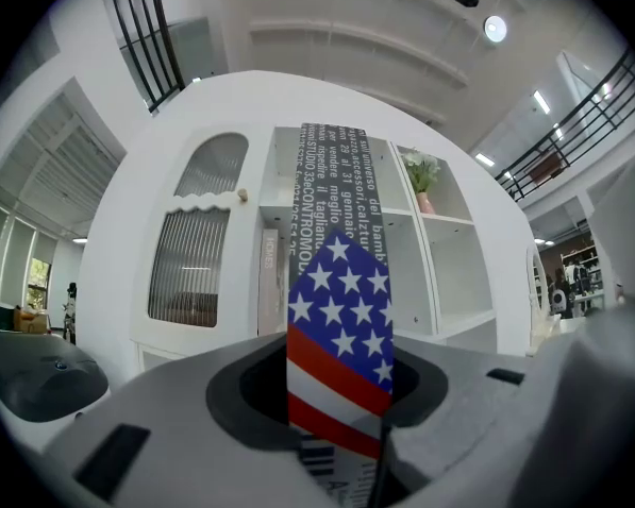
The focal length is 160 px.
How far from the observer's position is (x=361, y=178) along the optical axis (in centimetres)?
8.3

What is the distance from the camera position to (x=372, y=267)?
71 millimetres

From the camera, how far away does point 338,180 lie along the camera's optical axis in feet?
0.266

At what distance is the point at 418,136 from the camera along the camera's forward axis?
841 mm

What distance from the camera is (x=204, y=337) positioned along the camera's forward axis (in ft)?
0.767

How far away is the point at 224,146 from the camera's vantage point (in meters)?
0.374

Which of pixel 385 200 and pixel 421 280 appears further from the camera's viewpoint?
pixel 385 200

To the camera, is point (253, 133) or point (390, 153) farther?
point (390, 153)

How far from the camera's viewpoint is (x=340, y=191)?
0.259ft

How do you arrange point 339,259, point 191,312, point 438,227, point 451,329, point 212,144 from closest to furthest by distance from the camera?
point 339,259 → point 191,312 → point 451,329 → point 212,144 → point 438,227

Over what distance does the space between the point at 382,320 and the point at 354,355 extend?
0.019 metres

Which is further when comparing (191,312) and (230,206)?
(230,206)

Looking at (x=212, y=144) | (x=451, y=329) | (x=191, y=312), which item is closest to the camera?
(x=191, y=312)

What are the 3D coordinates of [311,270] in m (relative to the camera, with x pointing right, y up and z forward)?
(-0.003, -0.007, 0.069)

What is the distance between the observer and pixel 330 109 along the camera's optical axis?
2.577 feet

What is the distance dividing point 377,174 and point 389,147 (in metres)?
0.117

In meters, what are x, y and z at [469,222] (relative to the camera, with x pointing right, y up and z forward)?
(0.505, 0.105, 0.406)

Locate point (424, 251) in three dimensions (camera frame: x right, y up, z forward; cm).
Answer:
(26.4, 0.7, 34.9)

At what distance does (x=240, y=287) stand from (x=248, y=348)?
0.221 m

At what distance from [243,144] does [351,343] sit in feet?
1.702

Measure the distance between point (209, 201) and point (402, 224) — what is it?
0.493 metres

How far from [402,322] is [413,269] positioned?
16.0 centimetres

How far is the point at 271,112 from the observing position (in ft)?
2.413
